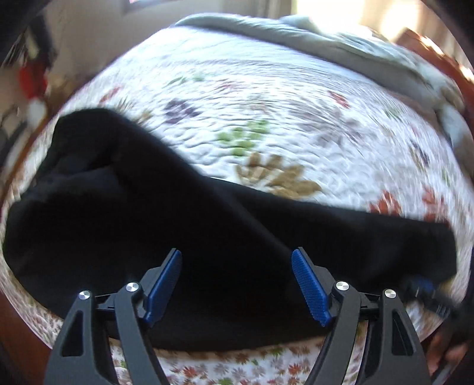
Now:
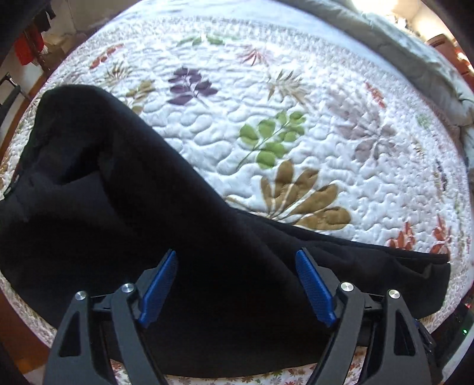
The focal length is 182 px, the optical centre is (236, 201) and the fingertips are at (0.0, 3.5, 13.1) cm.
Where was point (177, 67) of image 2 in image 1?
[169, 100]
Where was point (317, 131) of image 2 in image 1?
[281, 130]
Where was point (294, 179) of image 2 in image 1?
[263, 163]
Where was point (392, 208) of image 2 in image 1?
[366, 180]
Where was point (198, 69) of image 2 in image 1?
[185, 100]
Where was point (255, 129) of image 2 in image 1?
[229, 134]
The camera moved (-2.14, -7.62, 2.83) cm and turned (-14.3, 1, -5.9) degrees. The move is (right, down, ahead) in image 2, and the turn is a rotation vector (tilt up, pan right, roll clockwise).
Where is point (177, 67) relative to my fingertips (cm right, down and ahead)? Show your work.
Match in image 1: (169, 100)
Lens distortion: too large to triangulate
Depth: about 20.6 cm
Right of the camera: about -8.8 cm
Down from the camera: about -19.9 cm
Offset = (right, down, depth) - fingertips = (-8.8, -19.9, 20.6) - (0.0, 3.5, 13.1) = (-8.8, -23.4, 7.5) cm
Between the fingers? no
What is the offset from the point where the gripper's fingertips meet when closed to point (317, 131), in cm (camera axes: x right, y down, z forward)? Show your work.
Match in image 1: (281, 130)
Lens distortion: significant, but it mostly cancels in the depth
With the camera's turn undone = (281, 130) rotated by (14.3, -1, 5.9) degrees = (294, 77)
Shift in y = 77 - 131 = -54 px
Pixels from centre = 77 - 201 = -124 px
Depth = (focal length * move down - pixels from centre * move ahead) / shift = (182 * (-7.62) - (-124) * 2.83) / (-54) = (-1386.84 - (-350.92)) / (-54) = -1035.92 / (-54) = 19.2 cm
Right of the camera: about 9.7 cm
Down from the camera: about -8.4 cm
Offset = (right, down, depth) - fingertips = (9.7, -8.4, 19.2) - (0.0, 3.5, 13.1) = (9.7, -11.9, 6.1) cm
Between the fingers? no
